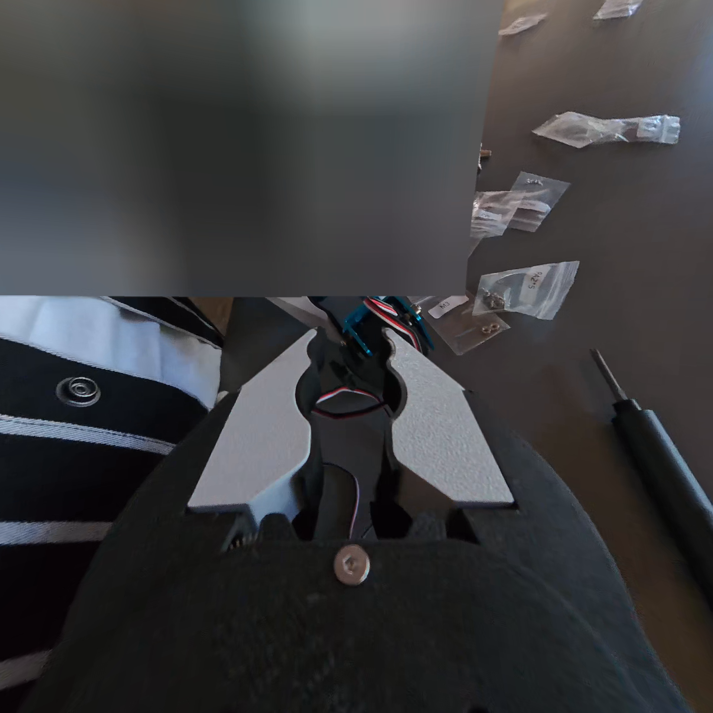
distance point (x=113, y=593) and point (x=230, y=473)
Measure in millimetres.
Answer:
26
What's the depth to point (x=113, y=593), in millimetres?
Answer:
50
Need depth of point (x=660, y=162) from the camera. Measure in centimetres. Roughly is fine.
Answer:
23
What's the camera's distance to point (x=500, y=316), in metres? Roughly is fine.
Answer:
0.20
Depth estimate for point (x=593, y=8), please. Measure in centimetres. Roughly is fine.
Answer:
40
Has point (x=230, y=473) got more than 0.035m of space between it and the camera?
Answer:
Yes
